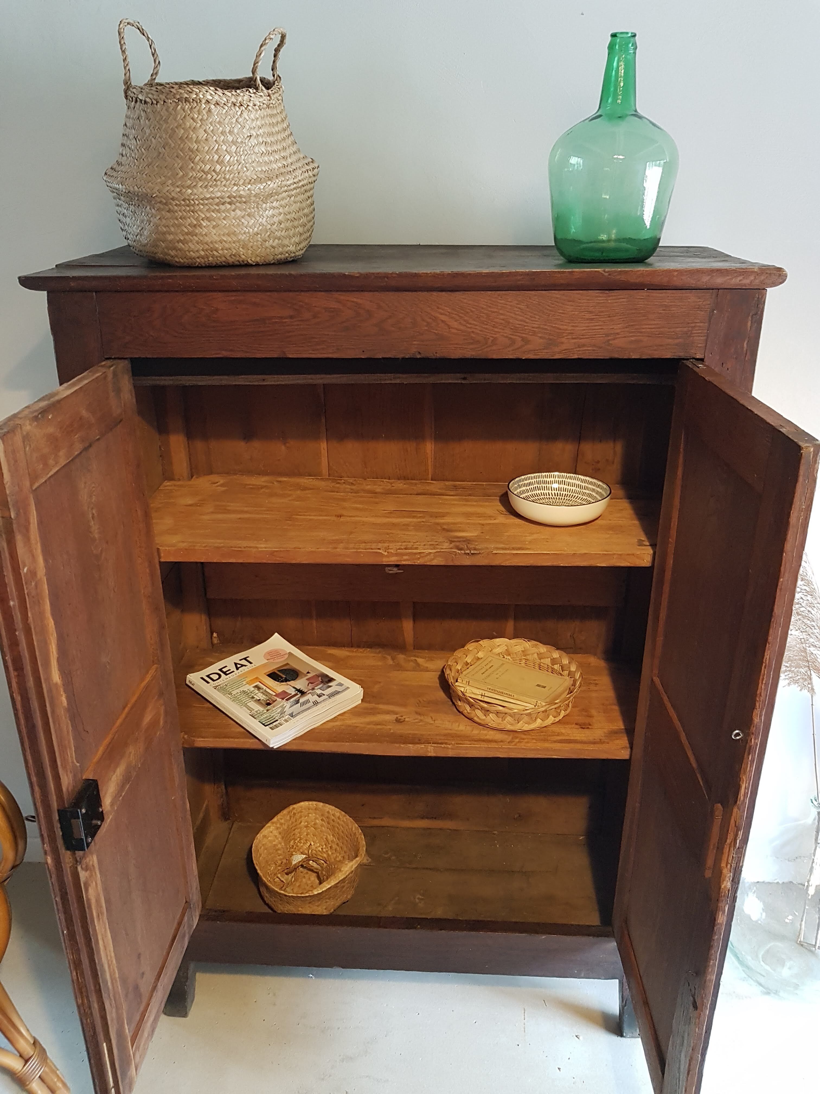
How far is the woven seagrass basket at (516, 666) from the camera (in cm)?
156.7
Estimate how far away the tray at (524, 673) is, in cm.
156.7
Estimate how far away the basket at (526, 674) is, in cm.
156.7
